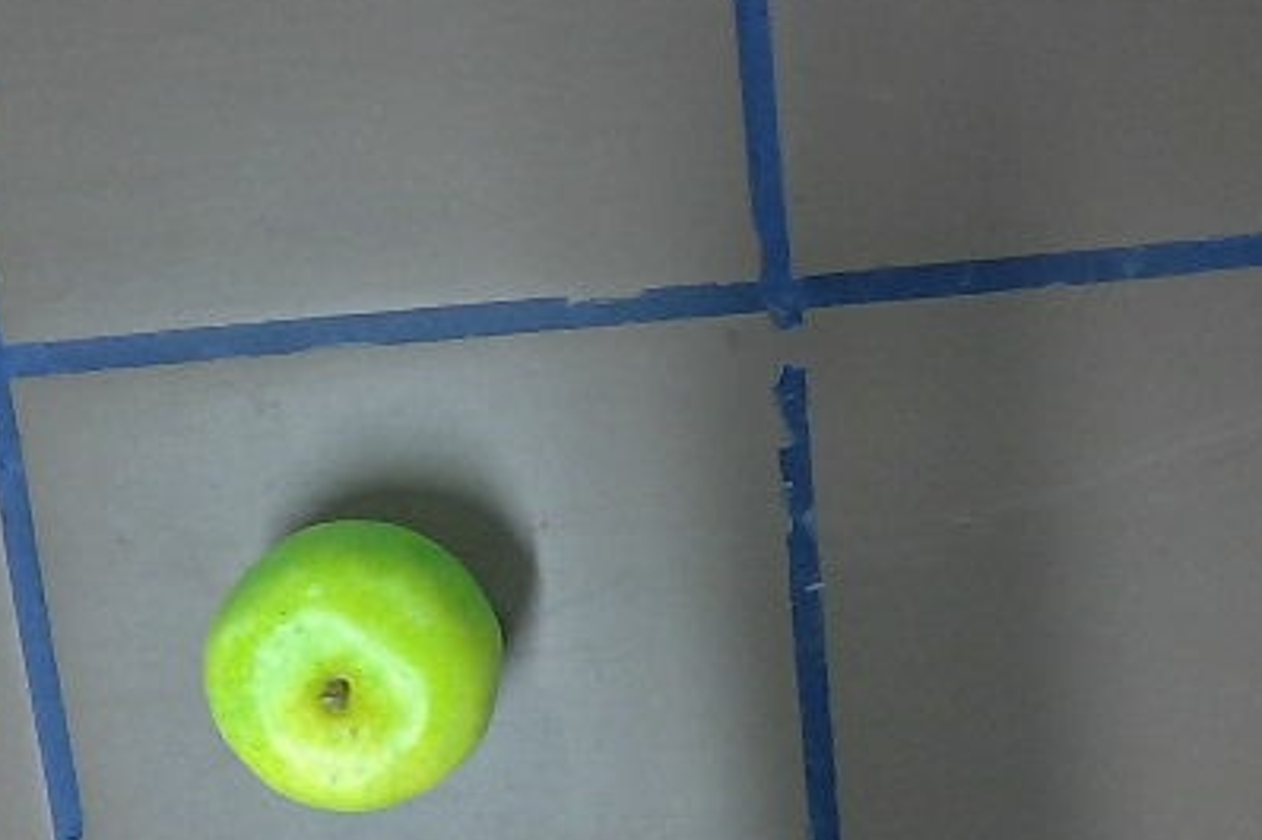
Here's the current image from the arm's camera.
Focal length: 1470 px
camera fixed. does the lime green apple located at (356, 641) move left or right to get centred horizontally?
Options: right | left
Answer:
right
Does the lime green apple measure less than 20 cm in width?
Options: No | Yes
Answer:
Yes
